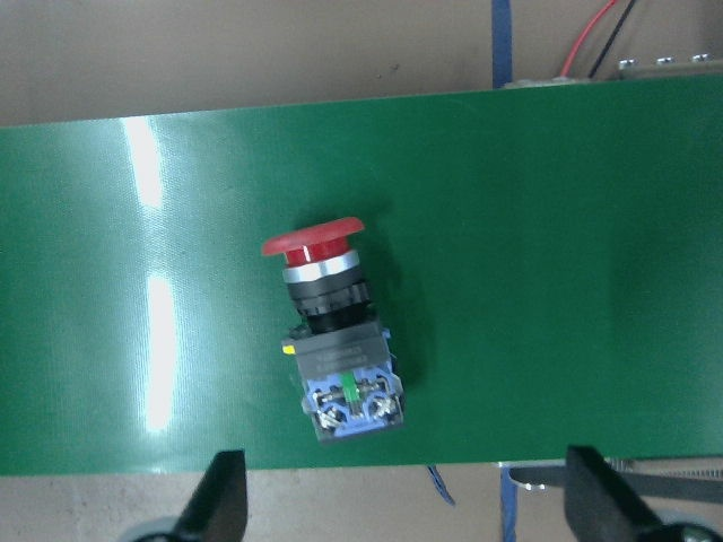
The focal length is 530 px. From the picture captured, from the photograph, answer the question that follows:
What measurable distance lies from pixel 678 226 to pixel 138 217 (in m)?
0.220

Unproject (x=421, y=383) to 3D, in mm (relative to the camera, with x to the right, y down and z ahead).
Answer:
(24, 47, 218)

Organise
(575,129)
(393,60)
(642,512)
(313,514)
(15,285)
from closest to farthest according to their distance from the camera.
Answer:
(642,512), (575,129), (15,285), (393,60), (313,514)

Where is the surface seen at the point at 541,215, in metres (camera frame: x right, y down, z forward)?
(0.071, -0.023, 0.211)

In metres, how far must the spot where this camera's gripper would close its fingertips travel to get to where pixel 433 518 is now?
0.162

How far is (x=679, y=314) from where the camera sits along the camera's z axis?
210 mm

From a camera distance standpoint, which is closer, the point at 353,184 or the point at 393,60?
the point at 353,184

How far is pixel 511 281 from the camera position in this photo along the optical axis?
0.701ft

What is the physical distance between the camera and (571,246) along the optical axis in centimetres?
21.1

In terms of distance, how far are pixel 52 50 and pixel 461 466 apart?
0.321 meters

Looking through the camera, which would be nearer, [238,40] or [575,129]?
[575,129]

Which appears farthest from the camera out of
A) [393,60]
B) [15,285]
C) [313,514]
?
[313,514]

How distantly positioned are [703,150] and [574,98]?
5.6 cm

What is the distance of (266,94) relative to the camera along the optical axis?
280mm

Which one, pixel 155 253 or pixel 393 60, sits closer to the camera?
pixel 155 253

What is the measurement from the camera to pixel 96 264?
223mm

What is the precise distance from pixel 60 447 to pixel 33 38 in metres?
0.216

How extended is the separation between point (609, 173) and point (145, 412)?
0.709ft

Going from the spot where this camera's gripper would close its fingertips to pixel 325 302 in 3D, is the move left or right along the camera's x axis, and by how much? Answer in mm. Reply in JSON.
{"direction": "left", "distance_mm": 25}

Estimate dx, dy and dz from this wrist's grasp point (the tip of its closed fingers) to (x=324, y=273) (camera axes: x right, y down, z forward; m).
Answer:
(-0.025, -0.057, 0.024)

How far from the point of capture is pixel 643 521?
109 mm

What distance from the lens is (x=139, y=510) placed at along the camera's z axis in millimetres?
306

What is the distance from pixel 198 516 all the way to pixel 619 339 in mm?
173

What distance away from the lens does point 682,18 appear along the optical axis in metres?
0.264

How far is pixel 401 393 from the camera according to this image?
7.50 inches

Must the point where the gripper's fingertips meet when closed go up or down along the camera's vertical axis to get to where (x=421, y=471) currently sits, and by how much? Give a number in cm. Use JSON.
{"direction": "down", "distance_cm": 5.5}

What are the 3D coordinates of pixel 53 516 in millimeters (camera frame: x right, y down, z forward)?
(-184, 146, 310)
